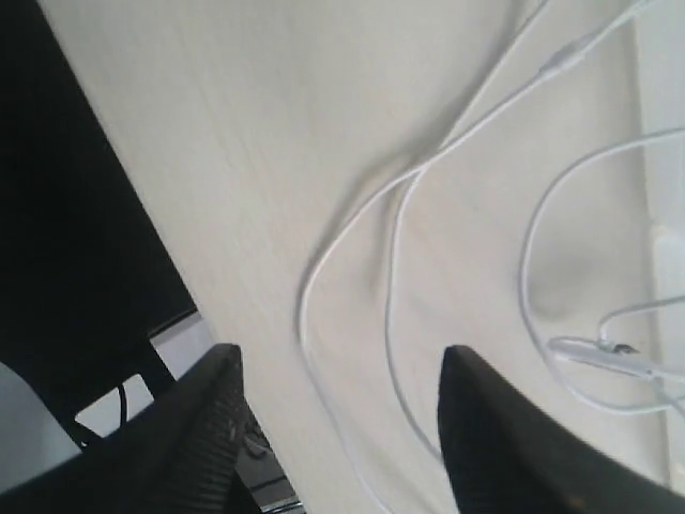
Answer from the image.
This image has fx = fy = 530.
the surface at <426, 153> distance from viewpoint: 15 cm.
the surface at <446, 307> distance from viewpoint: 16 cm.
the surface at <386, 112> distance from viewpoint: 15 cm.
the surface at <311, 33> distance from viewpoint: 15 cm.
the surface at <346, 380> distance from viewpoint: 17 cm.
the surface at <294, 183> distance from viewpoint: 16 cm.
